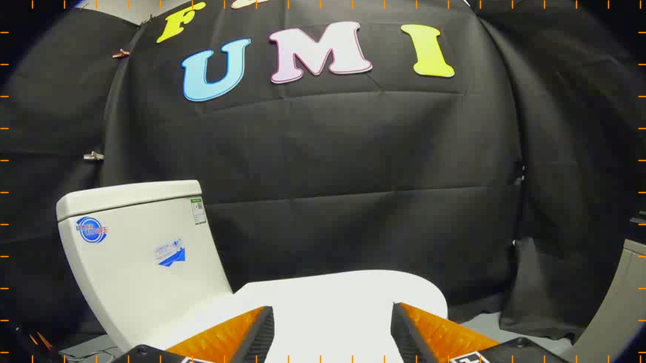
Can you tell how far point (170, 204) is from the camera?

398 millimeters

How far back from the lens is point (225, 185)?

801 millimeters

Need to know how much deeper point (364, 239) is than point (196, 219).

302 millimeters

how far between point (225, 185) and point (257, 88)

415 millimeters

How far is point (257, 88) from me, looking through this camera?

805 millimeters

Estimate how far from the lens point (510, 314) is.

569 millimeters

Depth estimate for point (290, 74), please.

796 millimeters

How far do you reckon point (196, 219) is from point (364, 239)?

515 millimeters

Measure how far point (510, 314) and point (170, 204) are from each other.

1129 millimeters

